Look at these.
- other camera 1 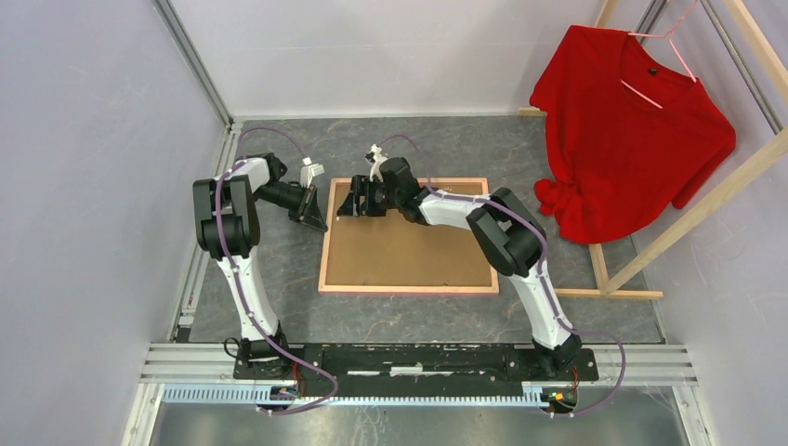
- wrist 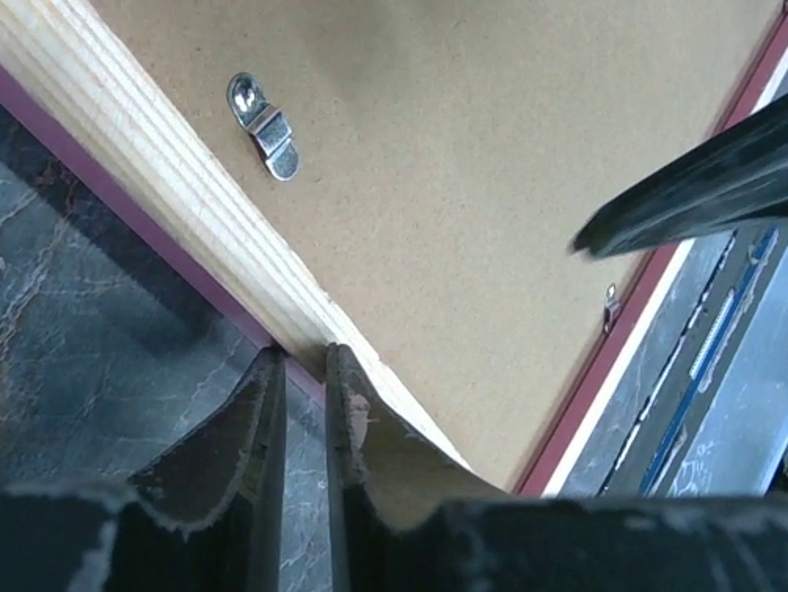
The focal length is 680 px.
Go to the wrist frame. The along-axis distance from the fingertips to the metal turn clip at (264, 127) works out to 3 centimetres.
